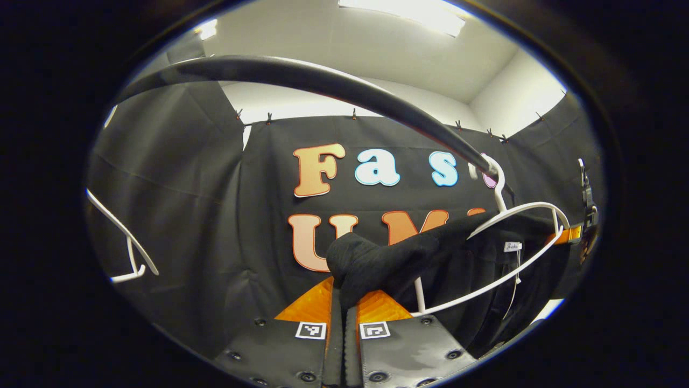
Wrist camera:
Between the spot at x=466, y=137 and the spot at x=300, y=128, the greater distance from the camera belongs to the spot at x=300, y=128.
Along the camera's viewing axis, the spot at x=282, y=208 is 815mm out.
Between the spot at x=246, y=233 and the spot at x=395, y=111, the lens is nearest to the spot at x=395, y=111.
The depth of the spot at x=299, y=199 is 823mm.
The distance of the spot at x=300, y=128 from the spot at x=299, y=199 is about 607mm.
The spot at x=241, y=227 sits 755mm from the camera.
